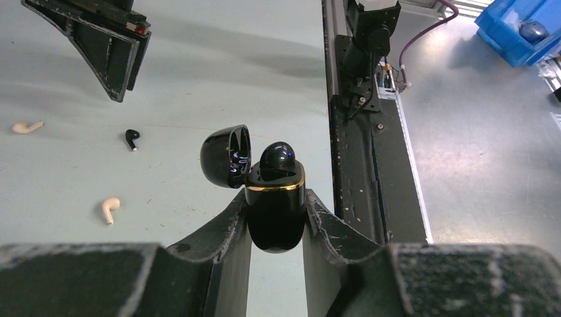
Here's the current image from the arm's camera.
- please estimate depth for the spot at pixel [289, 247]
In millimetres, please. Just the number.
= 105
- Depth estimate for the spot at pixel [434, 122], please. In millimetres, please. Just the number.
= 507
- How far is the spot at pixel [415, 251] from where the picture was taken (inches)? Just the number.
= 1.3
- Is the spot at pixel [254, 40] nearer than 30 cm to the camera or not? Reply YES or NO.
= NO
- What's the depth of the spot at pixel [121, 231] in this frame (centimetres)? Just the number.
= 33.3
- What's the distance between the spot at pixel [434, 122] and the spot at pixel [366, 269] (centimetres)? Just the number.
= 53.9
